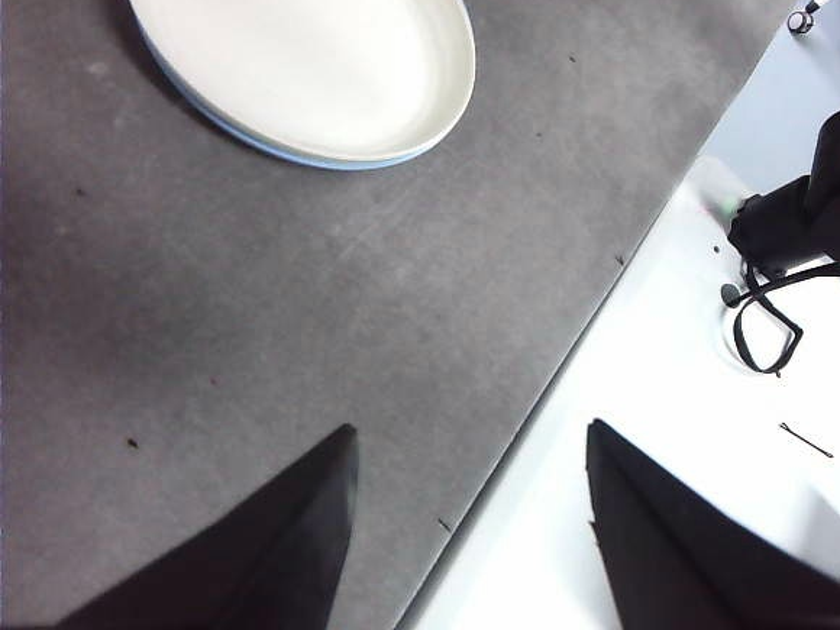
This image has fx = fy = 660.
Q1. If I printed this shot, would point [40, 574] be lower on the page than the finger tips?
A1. Yes.

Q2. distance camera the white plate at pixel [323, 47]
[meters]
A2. Close to 0.402 metres.

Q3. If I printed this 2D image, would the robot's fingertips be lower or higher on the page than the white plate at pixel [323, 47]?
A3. In the 2D image, the robot's fingertips appear lower than the white plate at pixel [323, 47].

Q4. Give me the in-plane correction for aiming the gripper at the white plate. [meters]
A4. You'd go 0.093 metres to the left and 0.065 metres up.

